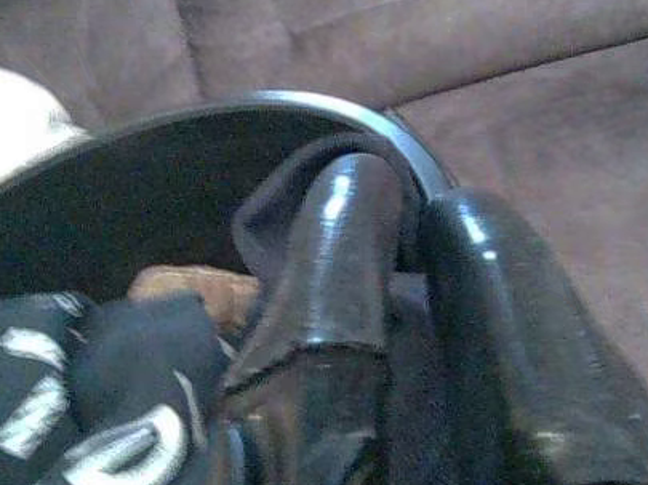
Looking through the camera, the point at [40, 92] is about 78.0 cm away.
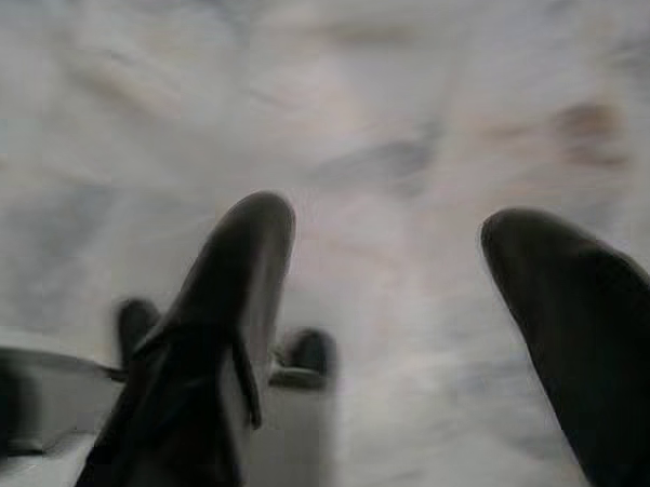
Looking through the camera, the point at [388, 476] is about 62.0 cm away.
